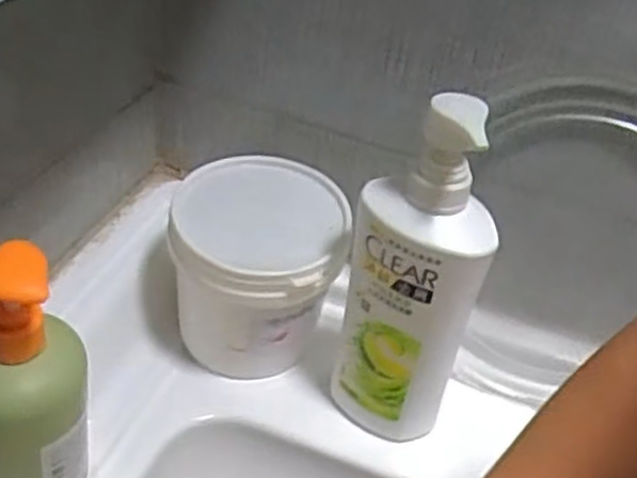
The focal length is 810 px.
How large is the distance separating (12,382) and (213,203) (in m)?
0.203

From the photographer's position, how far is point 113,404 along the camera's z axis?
0.557 meters

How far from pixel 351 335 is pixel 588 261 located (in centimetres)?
18.4

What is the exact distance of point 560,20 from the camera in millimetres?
526

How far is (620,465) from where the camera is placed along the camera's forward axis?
38.0 centimetres

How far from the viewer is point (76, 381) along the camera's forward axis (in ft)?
1.425

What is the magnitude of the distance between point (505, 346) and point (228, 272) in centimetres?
23.2

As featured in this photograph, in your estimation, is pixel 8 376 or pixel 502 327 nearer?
pixel 8 376

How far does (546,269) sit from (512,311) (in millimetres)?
42

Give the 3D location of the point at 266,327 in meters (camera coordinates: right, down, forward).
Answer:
(-0.036, 0.061, 0.560)

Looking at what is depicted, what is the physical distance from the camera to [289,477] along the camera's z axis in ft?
1.904

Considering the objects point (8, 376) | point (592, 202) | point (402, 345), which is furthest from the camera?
point (592, 202)

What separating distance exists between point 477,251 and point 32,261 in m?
0.244

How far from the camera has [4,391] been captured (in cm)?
41.3

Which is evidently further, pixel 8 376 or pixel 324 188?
pixel 324 188

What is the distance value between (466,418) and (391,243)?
20.4 centimetres

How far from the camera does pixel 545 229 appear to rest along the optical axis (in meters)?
0.585

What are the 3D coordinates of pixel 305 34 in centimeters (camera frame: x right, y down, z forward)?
(-1.0, -15.2, 60.1)

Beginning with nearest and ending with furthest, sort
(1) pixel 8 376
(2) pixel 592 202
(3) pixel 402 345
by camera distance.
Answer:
(1) pixel 8 376 < (3) pixel 402 345 < (2) pixel 592 202

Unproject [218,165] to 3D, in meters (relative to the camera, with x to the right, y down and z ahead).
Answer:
(-0.074, -0.054, 0.590)

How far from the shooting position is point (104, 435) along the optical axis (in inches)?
21.34

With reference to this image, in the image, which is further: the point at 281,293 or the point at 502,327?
the point at 502,327

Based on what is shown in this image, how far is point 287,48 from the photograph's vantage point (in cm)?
60.5
